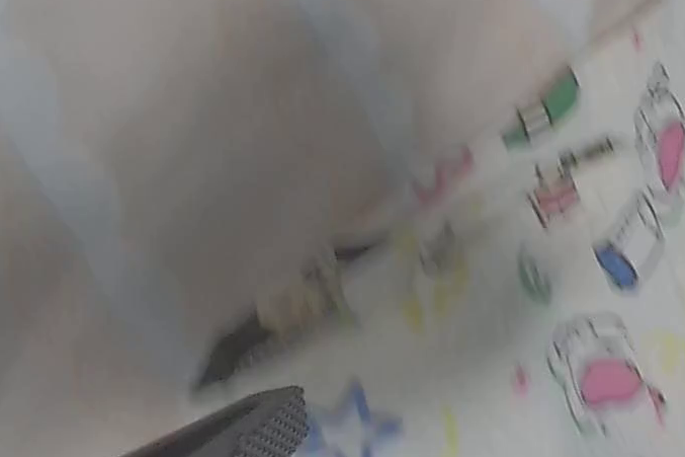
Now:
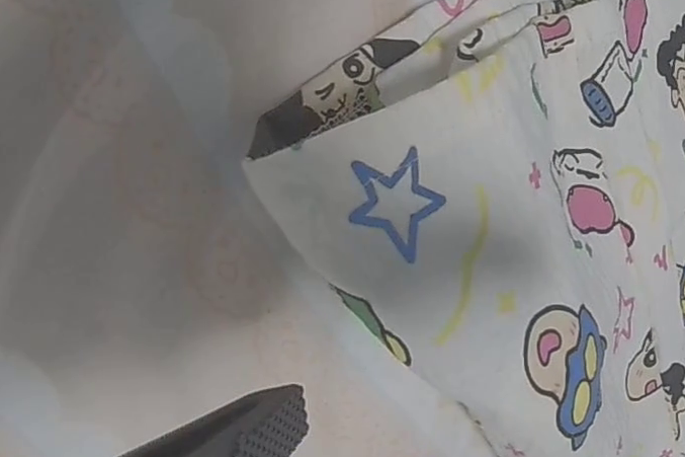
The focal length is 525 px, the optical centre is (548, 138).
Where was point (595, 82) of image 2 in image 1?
[610, 244]
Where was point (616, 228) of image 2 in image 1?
[643, 394]
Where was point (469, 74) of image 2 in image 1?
[434, 283]
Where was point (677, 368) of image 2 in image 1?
out of view
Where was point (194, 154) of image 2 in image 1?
[156, 371]
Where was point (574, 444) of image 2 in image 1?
out of view
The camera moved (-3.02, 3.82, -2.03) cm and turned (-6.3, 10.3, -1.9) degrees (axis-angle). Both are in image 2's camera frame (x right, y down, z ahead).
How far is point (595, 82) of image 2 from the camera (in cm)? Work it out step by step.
Same point in image 1: (610, 244)
Lens distortion: small
Without the rotation = (610, 244) rotated by (6.3, -10.3, 1.9) degrees = (512, 185)
Parallax in y = 185 - 82 = 103 px
Pixels from centre = 185 - 138 = 47 px
Depth = (focal length * move down - pixels from centre * move ahead) / parallax = (525 * 3.82 - 47 * (-2.03)) / 103 = (2005.5 - (-95.41)) / 103 = 2100.91 / 103 = 20.4 cm
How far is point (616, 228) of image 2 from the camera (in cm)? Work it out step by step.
Same point in image 1: (643, 394)
Lens distortion: too large to triangulate
Depth ≈ 20.9 cm
